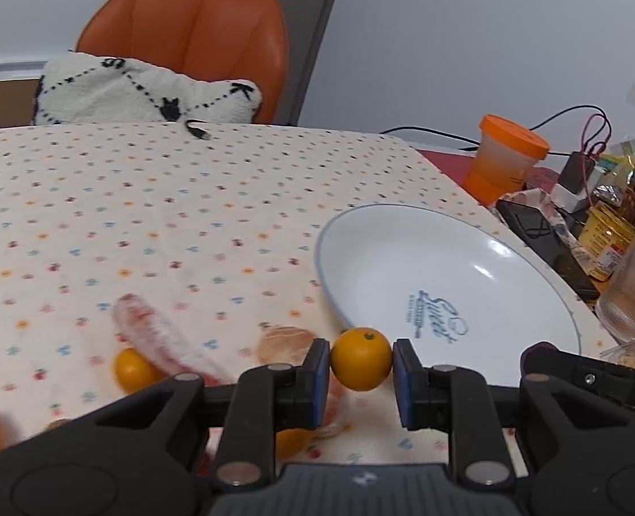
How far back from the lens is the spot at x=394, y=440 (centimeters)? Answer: 21.6 centimeters
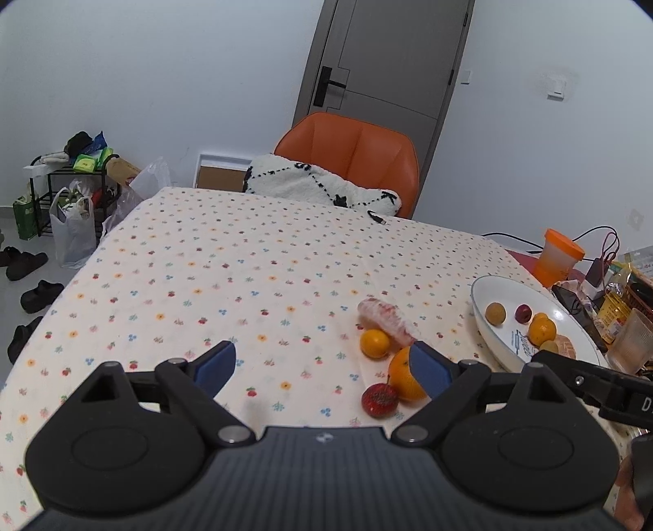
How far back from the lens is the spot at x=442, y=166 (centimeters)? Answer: 163.1 centimeters
